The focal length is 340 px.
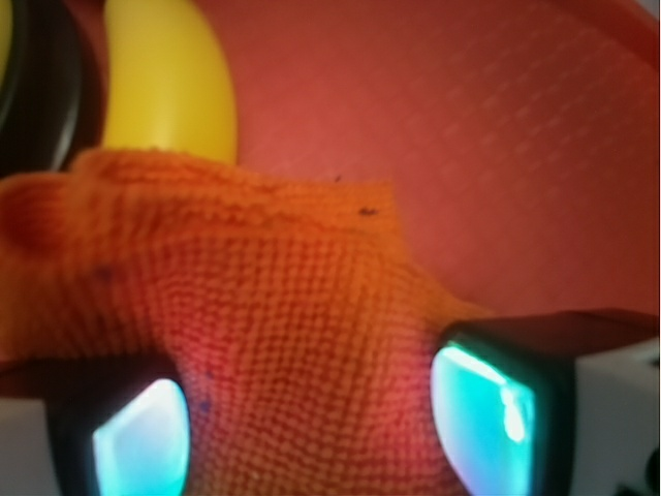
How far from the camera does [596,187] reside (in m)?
0.12

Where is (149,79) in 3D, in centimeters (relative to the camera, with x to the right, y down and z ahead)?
(-4.0, -4.2, 7.9)

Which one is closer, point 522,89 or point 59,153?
point 59,153

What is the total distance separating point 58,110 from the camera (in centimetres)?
7.8

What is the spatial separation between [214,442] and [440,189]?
0.306ft

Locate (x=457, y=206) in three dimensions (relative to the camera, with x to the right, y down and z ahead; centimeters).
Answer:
(4.5, -1.5, 10.6)

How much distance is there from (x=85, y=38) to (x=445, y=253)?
0.12 meters

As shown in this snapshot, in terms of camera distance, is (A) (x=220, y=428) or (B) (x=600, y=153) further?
(B) (x=600, y=153)

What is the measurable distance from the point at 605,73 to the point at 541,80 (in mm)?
34

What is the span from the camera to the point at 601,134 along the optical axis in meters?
0.12

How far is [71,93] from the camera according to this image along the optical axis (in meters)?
0.08

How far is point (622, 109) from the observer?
0.12 meters

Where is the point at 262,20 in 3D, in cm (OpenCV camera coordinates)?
(-1.6, -7.1, 10.0)

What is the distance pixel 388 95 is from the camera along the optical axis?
0.343 feet

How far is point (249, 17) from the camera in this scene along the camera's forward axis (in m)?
0.10

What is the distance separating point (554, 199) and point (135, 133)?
0.13 metres

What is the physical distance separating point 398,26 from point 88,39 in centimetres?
9.2

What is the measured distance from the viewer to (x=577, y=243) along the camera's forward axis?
0.11m

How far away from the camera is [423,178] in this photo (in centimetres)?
10.5

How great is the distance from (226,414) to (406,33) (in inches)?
4.81
